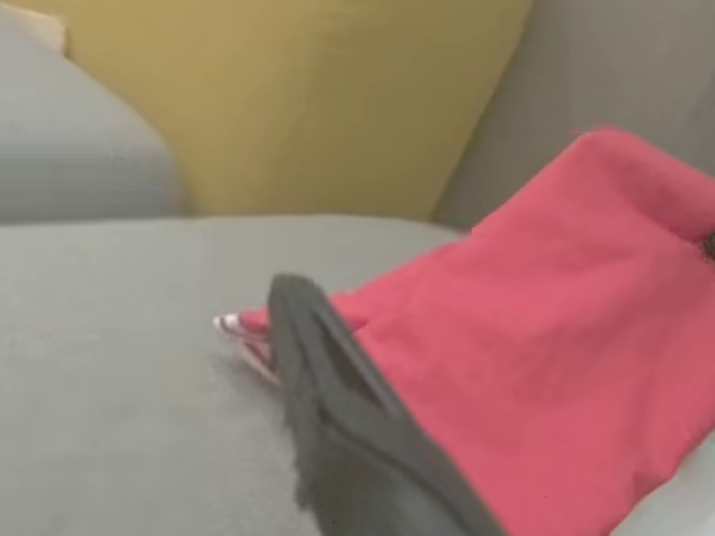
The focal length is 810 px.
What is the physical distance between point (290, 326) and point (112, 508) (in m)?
0.190

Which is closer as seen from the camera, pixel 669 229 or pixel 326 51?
pixel 669 229

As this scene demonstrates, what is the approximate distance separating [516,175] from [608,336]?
0.643 meters

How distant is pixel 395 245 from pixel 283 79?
0.745 feet

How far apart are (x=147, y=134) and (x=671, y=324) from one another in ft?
1.761

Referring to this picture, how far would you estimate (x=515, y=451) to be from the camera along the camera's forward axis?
1.071ft

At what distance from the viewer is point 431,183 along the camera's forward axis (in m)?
0.971

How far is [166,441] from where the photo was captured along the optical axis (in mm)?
302

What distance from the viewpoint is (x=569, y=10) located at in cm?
92.6

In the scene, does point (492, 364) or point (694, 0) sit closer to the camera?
point (492, 364)

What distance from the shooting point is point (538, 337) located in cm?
34.4

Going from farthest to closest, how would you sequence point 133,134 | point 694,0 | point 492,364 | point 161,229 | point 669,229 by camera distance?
point 694,0, point 133,134, point 161,229, point 669,229, point 492,364

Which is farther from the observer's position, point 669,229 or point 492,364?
point 669,229

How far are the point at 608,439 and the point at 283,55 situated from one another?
53.1cm

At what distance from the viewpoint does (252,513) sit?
289mm

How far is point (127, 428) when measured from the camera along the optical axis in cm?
29.9

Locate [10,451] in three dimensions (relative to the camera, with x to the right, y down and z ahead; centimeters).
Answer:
(-11.7, 6.5, 26.1)

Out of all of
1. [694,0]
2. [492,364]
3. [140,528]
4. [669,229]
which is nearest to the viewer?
[140,528]

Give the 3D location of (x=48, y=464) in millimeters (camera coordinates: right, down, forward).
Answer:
(-104, 69, 264)

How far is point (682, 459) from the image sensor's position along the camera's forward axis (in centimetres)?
33.8

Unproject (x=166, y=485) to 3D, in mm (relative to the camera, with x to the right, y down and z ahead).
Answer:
(-66, 78, 282)

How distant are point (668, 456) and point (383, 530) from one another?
0.279 m

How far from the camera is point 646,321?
365 millimetres
